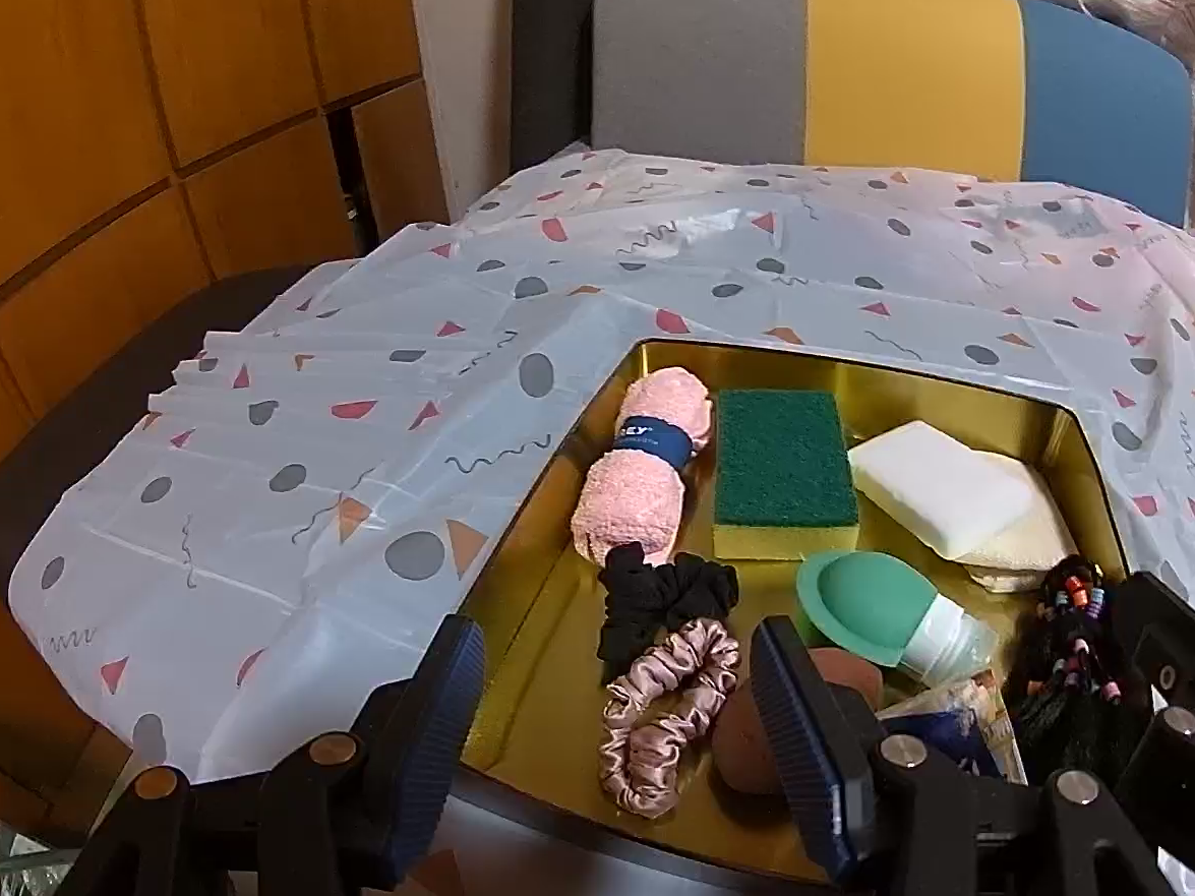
<question>Pushed sideways the long way to the frame's border, which border does the sponge applicator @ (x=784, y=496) hit, left or right?</question>
<answer>left</answer>
<question>To tow the sponge applicator toward the nearer side edge of the picture, do you pull it right?</question>
<answer>yes</answer>
